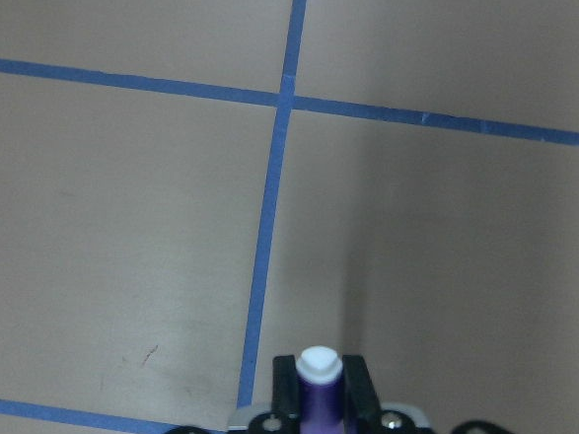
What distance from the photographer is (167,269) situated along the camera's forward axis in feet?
1.063

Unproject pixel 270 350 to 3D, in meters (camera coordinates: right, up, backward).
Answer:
(-0.013, -0.094, -0.322)

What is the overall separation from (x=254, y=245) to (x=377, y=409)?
21.6 centimetres

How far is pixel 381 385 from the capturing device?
0.321 metres

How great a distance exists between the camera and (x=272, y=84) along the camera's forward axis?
1.085ft

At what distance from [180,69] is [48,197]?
13.2cm

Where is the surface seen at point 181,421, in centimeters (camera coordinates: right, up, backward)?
(-7.5, -14.4, -31.9)

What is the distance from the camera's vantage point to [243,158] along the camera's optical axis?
1.077ft

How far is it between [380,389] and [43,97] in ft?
1.046

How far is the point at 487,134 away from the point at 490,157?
0.054ft

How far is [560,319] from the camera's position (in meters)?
0.324

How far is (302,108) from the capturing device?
0.330m

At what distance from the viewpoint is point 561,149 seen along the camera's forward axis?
32.9 cm

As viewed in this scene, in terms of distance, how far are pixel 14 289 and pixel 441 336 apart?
0.305 meters

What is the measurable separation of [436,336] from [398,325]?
0.028 meters

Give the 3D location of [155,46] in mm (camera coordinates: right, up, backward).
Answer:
(-97, 124, -332)

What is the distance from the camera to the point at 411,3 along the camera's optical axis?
0.334 metres

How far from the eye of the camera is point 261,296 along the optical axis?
1.062ft
